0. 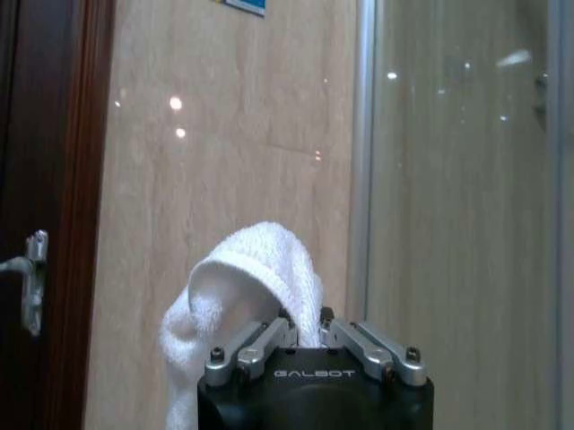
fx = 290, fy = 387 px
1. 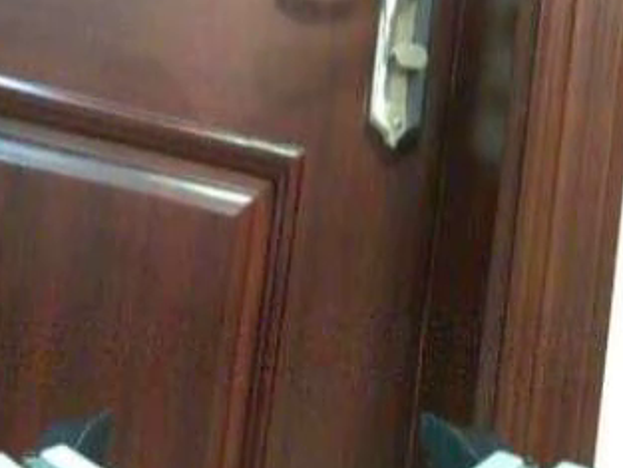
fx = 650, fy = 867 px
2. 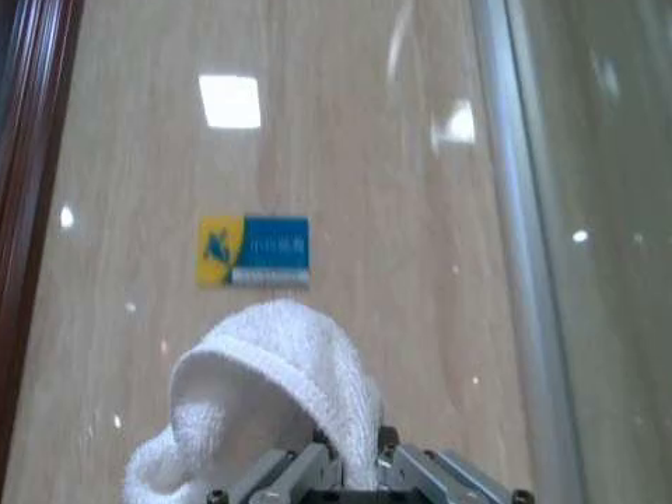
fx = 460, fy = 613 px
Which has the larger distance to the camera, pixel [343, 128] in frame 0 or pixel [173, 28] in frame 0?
pixel [343, 128] in frame 0
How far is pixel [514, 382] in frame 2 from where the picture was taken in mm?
483 mm
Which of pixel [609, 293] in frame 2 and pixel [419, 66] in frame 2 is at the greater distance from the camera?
pixel [419, 66] in frame 2
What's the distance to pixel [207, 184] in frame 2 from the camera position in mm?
534 mm
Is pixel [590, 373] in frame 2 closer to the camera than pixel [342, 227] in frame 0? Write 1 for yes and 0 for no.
1
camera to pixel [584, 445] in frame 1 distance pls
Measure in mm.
443 mm
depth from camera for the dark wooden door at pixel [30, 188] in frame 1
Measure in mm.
469 mm
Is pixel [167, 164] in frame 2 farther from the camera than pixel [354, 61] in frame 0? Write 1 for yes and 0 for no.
0
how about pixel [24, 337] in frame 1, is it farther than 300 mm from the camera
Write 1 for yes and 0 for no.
1
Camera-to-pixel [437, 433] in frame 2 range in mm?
461 mm
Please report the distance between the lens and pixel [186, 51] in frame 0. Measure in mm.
564 mm
